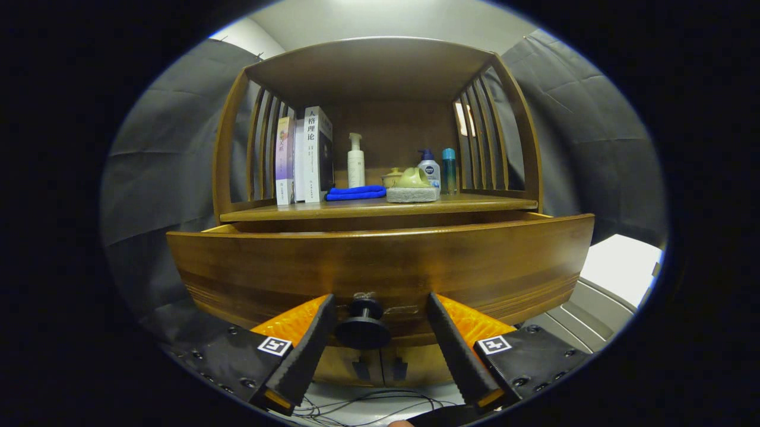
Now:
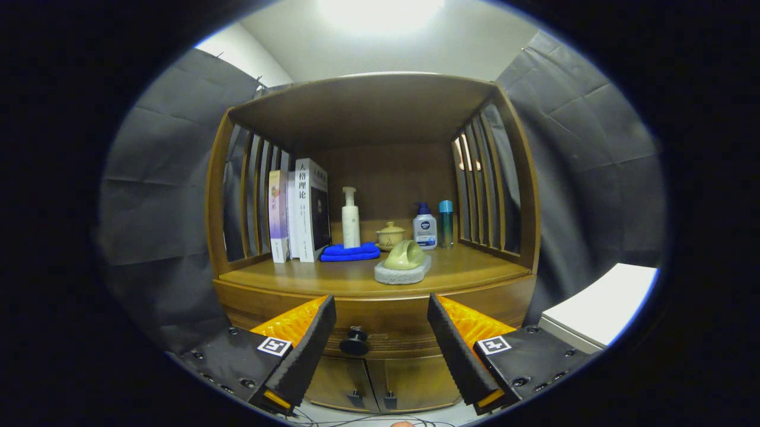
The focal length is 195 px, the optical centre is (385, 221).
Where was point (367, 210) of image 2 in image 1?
[371, 159]
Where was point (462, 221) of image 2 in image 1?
[464, 172]
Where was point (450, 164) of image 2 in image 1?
[452, 118]
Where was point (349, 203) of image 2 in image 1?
[355, 147]
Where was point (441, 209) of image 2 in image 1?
[444, 156]
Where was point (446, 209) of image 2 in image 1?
[449, 156]
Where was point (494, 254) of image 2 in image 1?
[498, 195]
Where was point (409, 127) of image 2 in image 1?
[414, 83]
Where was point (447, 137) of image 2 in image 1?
[449, 96]
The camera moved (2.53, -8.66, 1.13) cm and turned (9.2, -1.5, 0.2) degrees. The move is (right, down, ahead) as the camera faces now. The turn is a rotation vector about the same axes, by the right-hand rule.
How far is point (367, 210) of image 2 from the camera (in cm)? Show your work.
Match in image 1: (371, 159)
Lens distortion: too large to triangulate
Depth by eye ≈ 58.5 cm
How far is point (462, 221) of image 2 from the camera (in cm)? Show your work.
Match in image 1: (464, 172)
Lens distortion: too large to triangulate
Depth by eye ≈ 54.6 cm
